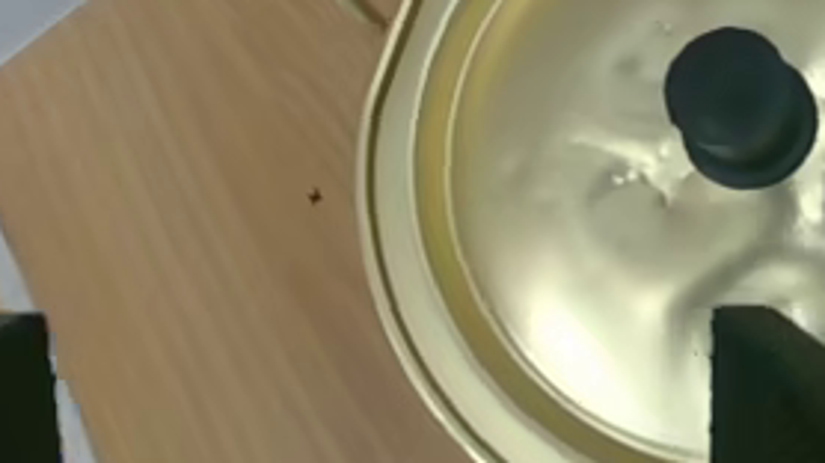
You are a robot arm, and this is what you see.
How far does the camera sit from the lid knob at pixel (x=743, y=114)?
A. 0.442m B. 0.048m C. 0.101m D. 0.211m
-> D.
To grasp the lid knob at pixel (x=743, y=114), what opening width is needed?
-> 0.024m
